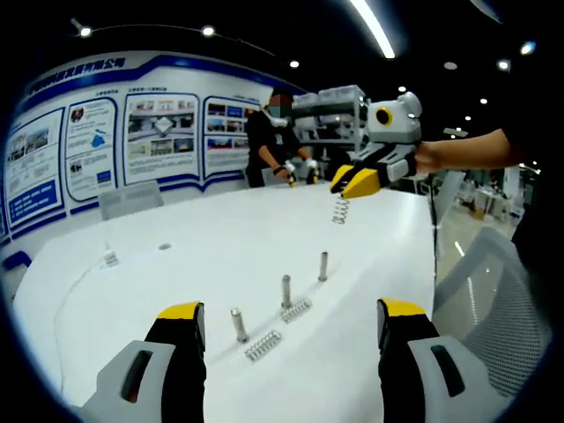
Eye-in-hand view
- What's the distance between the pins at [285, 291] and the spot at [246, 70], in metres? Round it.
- Roughly 3.0 metres in a straight line.
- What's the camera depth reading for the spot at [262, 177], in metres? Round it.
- Looks like 1.6 metres.
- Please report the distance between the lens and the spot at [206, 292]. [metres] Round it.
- Its depth is about 0.3 metres.
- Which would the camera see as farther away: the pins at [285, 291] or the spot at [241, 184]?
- The spot at [241, 184] lies farther out.
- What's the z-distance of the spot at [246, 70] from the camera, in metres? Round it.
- It's 2.2 metres away.
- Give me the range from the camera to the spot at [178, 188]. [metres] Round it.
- Around 1.9 metres.
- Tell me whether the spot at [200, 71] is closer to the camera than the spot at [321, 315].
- No.
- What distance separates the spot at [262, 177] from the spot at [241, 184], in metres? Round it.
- ~1.2 metres
